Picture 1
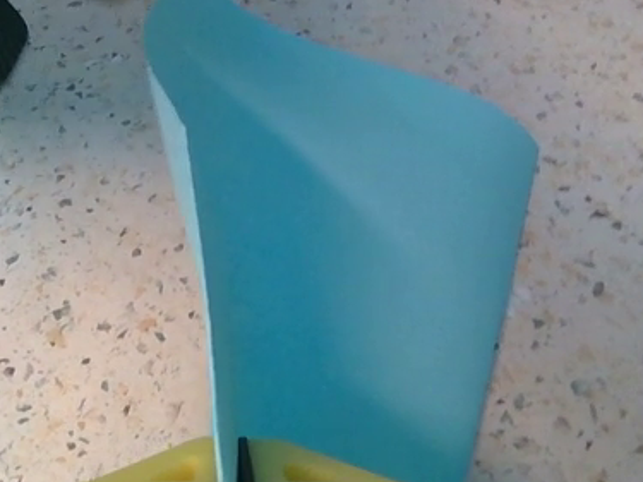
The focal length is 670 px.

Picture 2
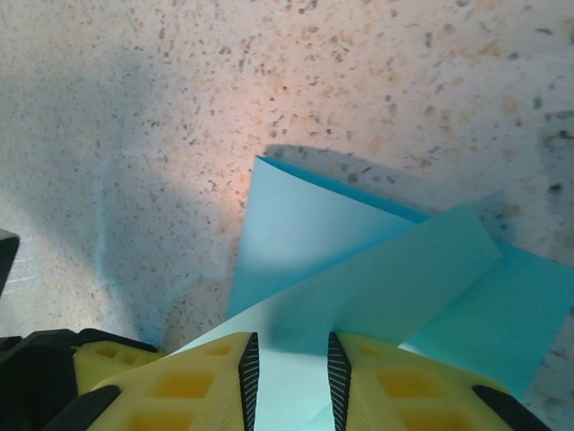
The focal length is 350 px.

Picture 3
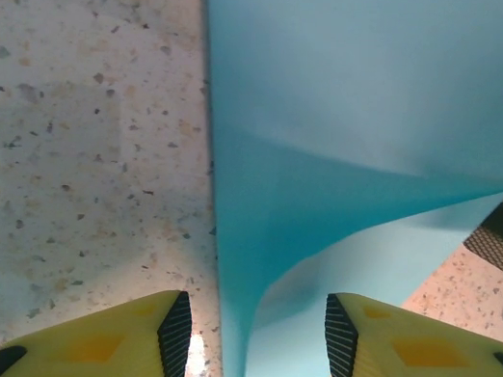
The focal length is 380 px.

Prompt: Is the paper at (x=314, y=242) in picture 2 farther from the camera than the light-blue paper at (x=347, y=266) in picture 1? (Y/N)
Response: N

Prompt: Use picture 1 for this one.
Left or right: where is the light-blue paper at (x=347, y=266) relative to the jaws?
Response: Right

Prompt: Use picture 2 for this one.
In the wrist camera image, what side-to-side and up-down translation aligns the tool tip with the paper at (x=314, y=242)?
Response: 0.3 in to the right / 0.6 in up

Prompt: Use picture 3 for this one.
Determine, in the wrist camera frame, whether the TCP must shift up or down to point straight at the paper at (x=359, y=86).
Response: Up

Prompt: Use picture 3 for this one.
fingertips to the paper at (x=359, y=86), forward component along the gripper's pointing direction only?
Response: 2.6 in

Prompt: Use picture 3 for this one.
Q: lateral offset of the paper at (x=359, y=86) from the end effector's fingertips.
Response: 1.4 in to the right

